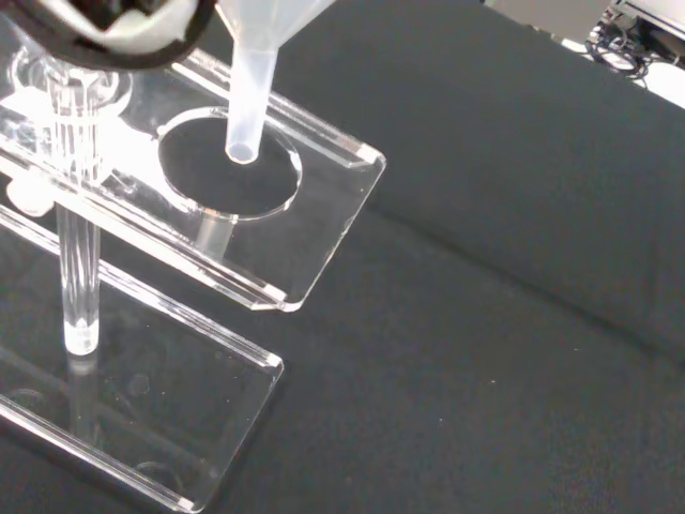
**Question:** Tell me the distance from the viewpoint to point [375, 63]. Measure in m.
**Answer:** 0.575 m.

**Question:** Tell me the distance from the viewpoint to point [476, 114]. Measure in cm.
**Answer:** 57.8 cm.

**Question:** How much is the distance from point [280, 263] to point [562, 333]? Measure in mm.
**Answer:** 324 mm.

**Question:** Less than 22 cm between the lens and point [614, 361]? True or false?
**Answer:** False.

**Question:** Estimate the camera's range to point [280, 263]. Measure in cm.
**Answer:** 18.9 cm.

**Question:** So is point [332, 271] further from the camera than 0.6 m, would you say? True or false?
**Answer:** False.

